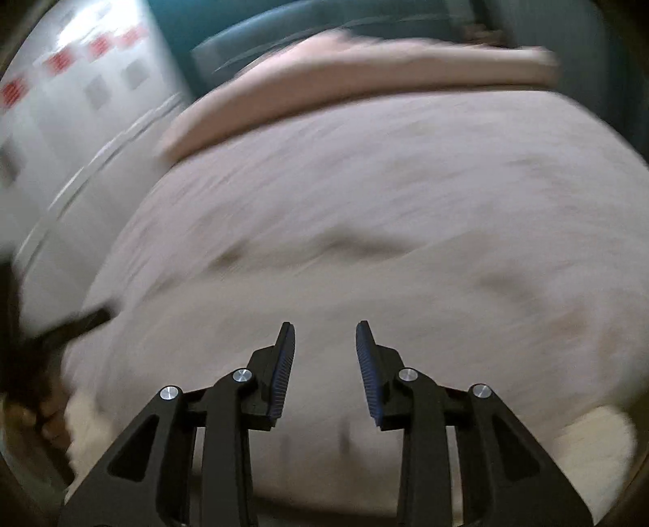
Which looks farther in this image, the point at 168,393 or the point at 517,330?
the point at 517,330

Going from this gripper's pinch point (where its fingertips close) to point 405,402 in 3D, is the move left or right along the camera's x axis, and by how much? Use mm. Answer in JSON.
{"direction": "right", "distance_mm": 25}

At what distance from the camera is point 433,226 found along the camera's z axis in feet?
0.91

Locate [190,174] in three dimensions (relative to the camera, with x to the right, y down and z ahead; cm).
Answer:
(-42.9, -28.7, 67.5)

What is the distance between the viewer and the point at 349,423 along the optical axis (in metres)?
0.17

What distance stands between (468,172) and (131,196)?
167.2 cm

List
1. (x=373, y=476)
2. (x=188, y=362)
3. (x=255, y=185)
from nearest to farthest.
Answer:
1. (x=373, y=476)
2. (x=188, y=362)
3. (x=255, y=185)

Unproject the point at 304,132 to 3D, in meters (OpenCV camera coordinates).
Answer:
(-0.053, -0.341, 0.584)

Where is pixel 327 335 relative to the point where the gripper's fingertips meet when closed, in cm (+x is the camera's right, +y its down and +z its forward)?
(0.1, 3.1, 10.3)

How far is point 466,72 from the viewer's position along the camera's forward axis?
55.1cm

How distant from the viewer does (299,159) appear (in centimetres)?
48.3

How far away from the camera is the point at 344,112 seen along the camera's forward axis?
61.8 centimetres

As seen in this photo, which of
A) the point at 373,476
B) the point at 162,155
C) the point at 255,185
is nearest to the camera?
the point at 373,476

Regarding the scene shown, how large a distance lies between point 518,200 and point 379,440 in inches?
13.10

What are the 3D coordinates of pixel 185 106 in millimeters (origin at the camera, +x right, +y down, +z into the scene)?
(-1223, -1386, 1615)

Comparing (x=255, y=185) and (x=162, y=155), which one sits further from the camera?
(x=162, y=155)

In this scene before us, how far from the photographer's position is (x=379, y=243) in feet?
0.93

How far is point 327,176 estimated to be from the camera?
16.07 inches

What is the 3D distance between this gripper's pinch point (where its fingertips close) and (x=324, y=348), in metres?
0.10

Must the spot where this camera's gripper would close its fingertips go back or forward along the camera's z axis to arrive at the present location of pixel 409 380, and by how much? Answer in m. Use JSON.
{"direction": "back", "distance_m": 0.056}

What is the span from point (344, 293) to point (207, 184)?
49.7 cm

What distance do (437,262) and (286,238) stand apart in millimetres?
195

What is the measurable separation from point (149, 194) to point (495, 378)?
1.04 meters

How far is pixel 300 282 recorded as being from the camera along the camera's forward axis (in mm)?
280

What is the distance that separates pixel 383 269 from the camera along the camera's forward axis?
260 mm
